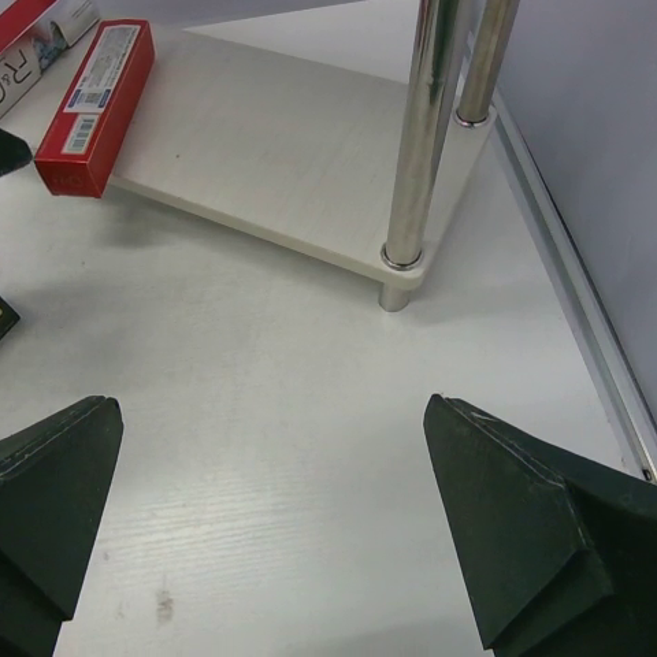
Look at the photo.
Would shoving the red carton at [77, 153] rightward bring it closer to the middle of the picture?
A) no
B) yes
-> B
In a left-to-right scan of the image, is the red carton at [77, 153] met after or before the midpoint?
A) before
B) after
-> A
